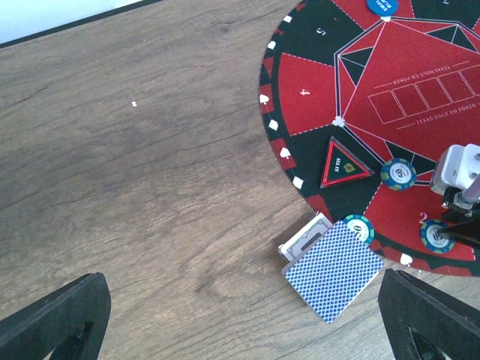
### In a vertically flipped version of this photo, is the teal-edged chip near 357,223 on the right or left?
right

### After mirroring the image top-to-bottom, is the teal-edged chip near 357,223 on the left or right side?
right

